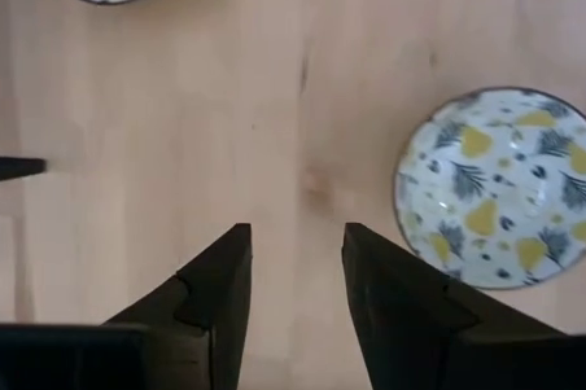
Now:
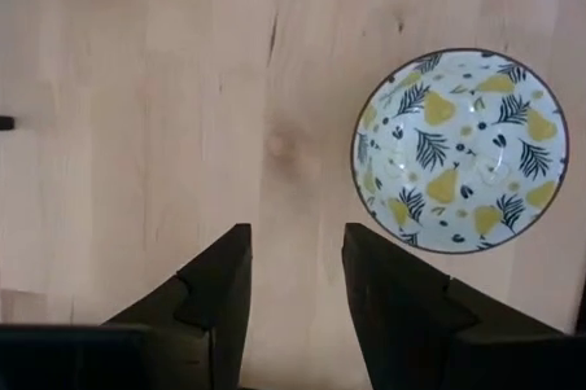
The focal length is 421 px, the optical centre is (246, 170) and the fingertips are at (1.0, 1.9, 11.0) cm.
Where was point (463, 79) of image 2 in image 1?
[501, 114]
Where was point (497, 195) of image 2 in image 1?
[539, 227]
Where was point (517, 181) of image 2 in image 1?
[560, 214]
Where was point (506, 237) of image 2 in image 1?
[553, 272]
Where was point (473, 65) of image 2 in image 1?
[513, 102]
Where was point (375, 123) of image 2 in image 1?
[412, 160]
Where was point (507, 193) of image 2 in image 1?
[550, 225]
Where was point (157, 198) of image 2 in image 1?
[190, 235]
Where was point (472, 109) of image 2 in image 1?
[510, 142]
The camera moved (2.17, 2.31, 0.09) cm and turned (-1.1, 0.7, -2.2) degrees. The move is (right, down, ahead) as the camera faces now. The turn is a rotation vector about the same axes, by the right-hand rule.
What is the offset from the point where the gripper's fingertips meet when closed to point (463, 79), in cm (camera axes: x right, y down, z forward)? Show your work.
In image 1: (501, 114)
Lens distortion: small
Corrected for the turn = (501, 114) rotated by (1.1, -0.7, 2.2) degrees = (497, 116)
Disparity in y = 116 − 79 = 37 px
Pixels from centre = 116 − 170 = -54 px
Depth = (focal length × move down − pixels from centre × move ahead) ÷ disparity = (421 × 2.31 − (-54) × 0.09) ÷ 37 = (972.51 − (-4.86)) ÷ 37 = 977.37 ÷ 37 = 26.4 cm
Right of the camera = (x − centre x) × depth ÷ focal length = (463 − 246) × 26.4 ÷ 421 = 13.6 cm
Down from the camera = (y − centre y) × depth ÷ focal length = (79 − 170) × 26.4 ÷ 421 = -5.7 cm
From the fingertips = (right, down, depth) − fingertips = (13.6, -5.7, 26.4) − (1.0, 1.9, 11.0) = (12.6, -7.6, 15.4) cm
Between the fingers? no
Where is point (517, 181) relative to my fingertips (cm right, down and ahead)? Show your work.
In image 1: (560, 214)
Lens distortion: small
Corrected for the turn = (560, 214) rotated by (1.1, -0.7, 2.2) degrees = (550, 217)
Disparity in y = 217 − 181 = 36 px
Pixels from centre = 217 − 170 = 47 px
Depth = (focal length × move down − pixels from centre × move ahead) ÷ disparity = (421 × 2.31 − 47 × 0.09) ÷ 36 = (972.51 − 4.23) ÷ 36 = 968.28 ÷ 36 = 26.9 cm
Right of the camera ≈ 17.5 cm
Down from the camera ≈ 0.8 cm
From the fingertips = (right, down, depth) − fingertips = (17.5, 0.8, 26.9) − (1.0, 1.9, 11.0) = (16.5, -1.1, 15.9) cm
Between the fingers? no
